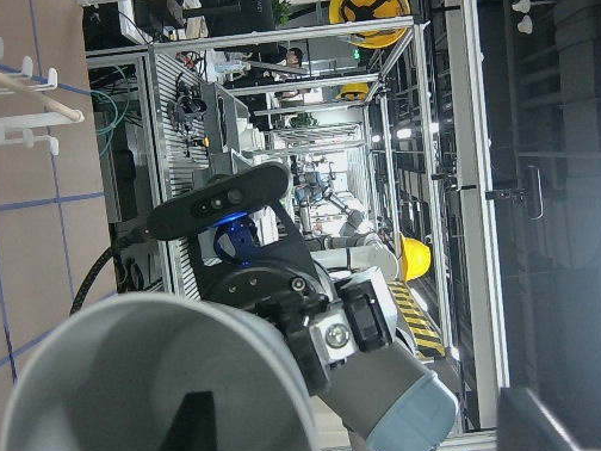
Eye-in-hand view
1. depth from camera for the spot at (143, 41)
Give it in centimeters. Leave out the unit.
197.2
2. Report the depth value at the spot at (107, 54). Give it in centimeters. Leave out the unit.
193.0
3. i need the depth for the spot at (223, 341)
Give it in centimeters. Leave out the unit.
21.3
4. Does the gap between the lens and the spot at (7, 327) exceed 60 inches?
No.
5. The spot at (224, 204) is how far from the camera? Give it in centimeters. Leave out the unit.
31.7
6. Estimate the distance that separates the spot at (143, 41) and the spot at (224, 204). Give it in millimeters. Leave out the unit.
1851
